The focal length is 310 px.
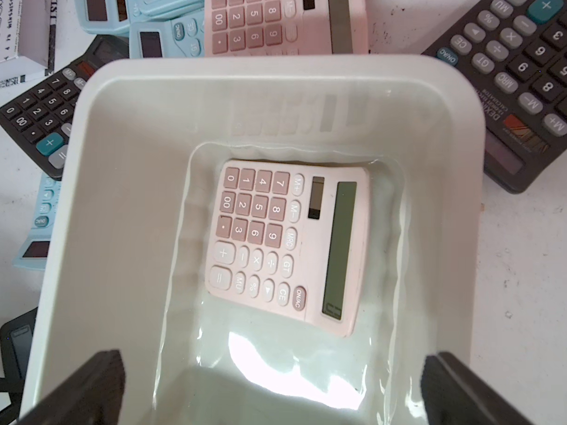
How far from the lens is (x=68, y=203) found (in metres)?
0.18

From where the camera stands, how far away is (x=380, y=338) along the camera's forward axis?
265mm

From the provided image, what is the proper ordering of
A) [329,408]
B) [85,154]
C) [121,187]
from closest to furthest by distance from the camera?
1. [85,154]
2. [121,187]
3. [329,408]

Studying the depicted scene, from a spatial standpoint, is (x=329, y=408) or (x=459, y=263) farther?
(x=329, y=408)

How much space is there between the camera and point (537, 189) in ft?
0.80

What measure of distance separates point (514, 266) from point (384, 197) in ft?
0.35

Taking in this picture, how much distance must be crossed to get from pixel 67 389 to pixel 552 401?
0.999ft

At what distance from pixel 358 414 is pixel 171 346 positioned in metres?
0.17

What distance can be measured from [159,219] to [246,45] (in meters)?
0.17

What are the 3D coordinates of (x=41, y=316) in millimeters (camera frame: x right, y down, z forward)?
(-138, 55, 179)

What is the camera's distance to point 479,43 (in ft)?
0.79

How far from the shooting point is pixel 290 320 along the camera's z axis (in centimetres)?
28.4

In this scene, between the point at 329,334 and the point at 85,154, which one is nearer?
the point at 85,154

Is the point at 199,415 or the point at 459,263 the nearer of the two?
the point at 459,263

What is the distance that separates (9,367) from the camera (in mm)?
317

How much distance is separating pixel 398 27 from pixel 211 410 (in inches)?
14.57

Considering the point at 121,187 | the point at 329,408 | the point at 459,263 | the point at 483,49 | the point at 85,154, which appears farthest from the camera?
the point at 329,408

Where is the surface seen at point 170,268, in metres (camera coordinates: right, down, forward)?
(-0.095, 0.043, 0.265)

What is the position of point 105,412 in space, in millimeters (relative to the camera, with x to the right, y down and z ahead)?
(-48, 50, 87)

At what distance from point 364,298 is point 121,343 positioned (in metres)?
0.19

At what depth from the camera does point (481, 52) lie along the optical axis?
24.0cm

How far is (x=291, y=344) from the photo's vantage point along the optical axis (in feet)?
0.93

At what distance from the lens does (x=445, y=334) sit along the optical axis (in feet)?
0.43
